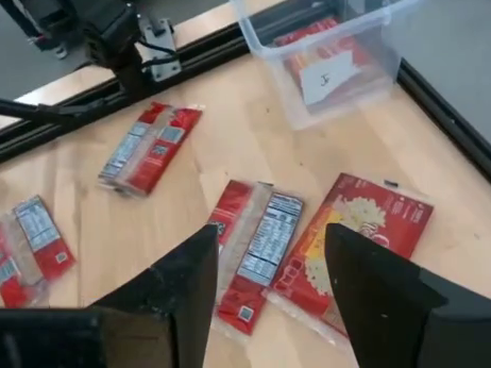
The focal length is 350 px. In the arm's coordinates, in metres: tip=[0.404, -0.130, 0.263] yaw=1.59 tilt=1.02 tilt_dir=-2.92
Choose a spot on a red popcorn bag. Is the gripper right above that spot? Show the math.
Red popcorn bag: pixel (152, 143)
Spot straight below the gripper: (336, 362)
Error right in the picture ≈ -0.225 m
Error up in the picture ≈ 0.304 m
Picture right, in the arm's axes = (cos(yaw), sin(yaw)) = (cos(1.59), sin(1.59)) = (-0.019, 1.000)
Picture up, in the arm's axes = (-sin(yaw), cos(yaw)) = (-1.000, -0.019)
Move = error right × picture right + error up × picture up = -0.225 × (-0.019, 1.000) + 0.304 × (-1.000, -0.019) = (-0.300, -0.231) m
Target = tip + move = (0.404, -0.130) + (-0.300, -0.231) = (0.104, -0.361) m
Length of the move = √((-0.300)² + (-0.231)²) = 0.379 m
Lined up (within 0.02 m)? 0.379 ≥ 0.02, so no
